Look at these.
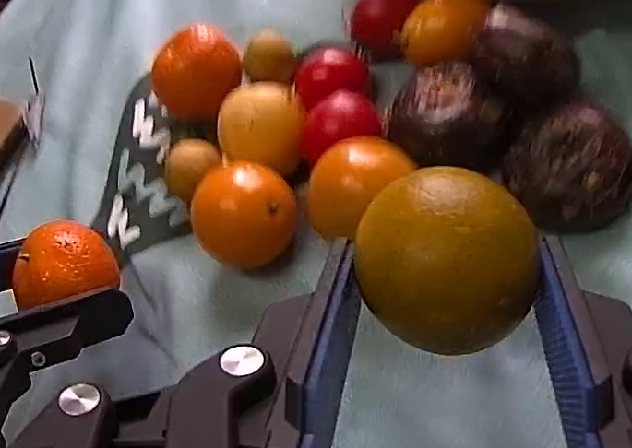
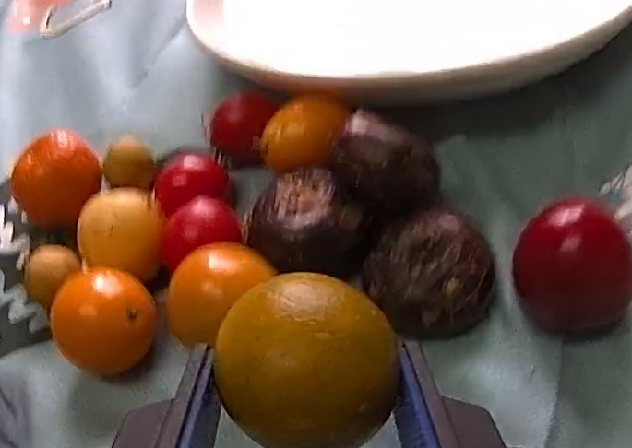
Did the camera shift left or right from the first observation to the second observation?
right
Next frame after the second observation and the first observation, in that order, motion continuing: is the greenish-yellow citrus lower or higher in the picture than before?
higher
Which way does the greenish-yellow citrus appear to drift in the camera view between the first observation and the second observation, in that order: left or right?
left
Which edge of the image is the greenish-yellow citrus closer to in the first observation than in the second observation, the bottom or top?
top
